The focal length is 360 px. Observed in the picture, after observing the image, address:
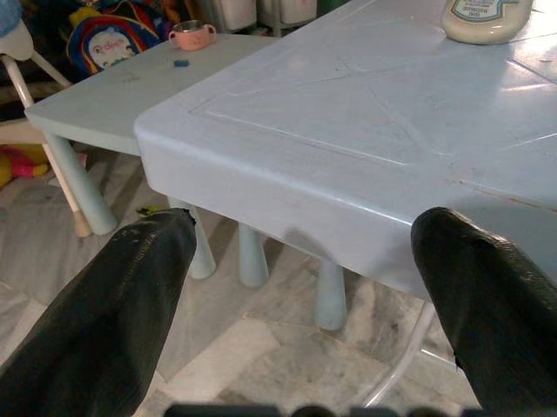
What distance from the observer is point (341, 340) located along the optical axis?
855mm

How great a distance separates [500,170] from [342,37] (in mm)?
219

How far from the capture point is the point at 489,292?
6.7 centimetres

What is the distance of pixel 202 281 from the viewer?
101.4cm

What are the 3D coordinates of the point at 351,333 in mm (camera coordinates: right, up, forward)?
(172, -307, 869)

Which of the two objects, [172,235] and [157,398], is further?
[157,398]

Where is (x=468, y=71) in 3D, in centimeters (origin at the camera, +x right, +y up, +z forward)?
(13.2, 9.6, 24.8)

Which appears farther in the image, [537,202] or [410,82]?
[410,82]

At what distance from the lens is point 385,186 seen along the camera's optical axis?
0.511ft

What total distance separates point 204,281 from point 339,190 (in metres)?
0.92

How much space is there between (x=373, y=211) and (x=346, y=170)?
29 mm

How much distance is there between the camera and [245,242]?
35.66 inches

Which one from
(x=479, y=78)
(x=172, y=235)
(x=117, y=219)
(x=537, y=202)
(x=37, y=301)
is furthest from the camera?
(x=117, y=219)

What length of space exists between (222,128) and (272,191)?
58mm

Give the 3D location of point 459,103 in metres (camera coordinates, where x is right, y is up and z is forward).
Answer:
(0.108, 0.063, 0.213)

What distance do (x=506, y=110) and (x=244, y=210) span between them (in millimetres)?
161

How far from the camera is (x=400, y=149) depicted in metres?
0.18

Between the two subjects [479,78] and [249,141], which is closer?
[249,141]

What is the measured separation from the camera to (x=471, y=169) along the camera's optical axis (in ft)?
0.53

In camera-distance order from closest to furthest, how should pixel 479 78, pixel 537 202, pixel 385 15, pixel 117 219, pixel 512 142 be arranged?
pixel 537 202 < pixel 512 142 < pixel 479 78 < pixel 385 15 < pixel 117 219

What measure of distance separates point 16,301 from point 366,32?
1132mm

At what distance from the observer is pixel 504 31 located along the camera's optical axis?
27.1cm

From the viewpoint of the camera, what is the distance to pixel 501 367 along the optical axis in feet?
0.21
